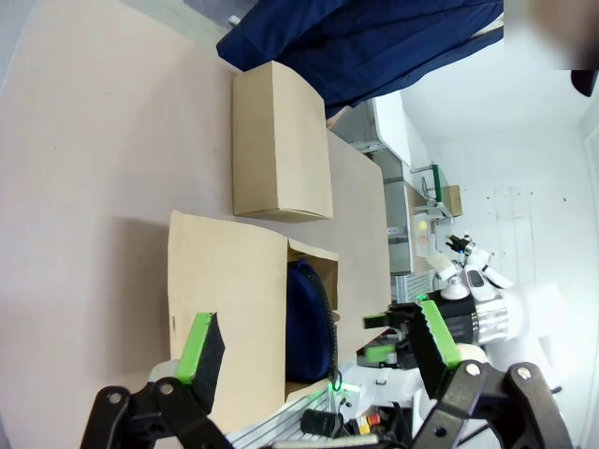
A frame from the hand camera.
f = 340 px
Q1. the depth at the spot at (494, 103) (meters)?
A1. The camera is 2.56m from the spot at (494, 103).

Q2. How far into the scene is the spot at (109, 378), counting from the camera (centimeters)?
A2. It's about 31cm away.

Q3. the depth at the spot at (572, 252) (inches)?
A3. Roughly 99in from the viewpoint.

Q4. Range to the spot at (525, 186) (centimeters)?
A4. Estimated at 286cm.

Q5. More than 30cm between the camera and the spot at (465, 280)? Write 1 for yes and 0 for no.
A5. 1

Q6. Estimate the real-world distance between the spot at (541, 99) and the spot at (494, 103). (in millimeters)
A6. roughly 468mm

